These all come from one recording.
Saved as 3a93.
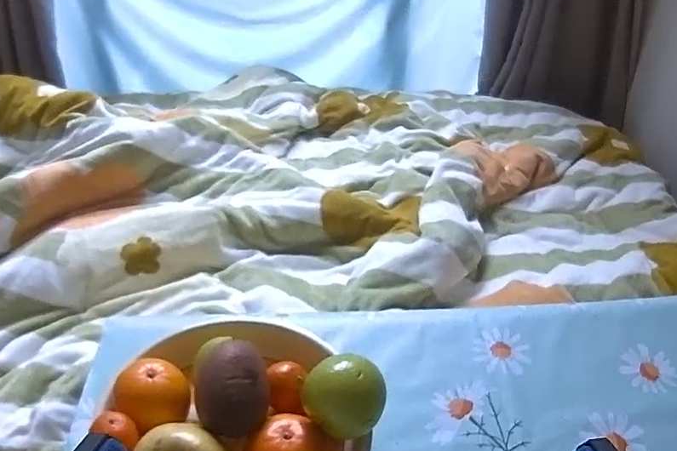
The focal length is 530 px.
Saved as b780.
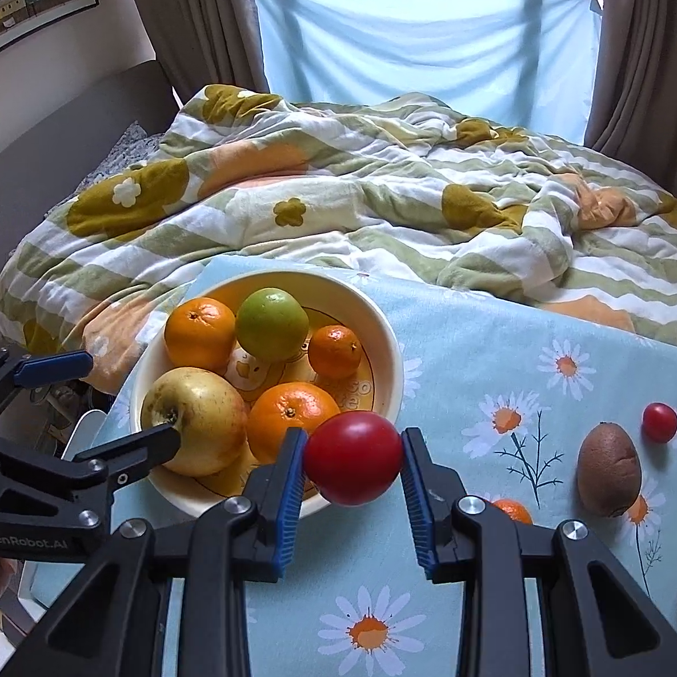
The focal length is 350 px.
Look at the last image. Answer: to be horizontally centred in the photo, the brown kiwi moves left.
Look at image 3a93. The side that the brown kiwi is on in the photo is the left.
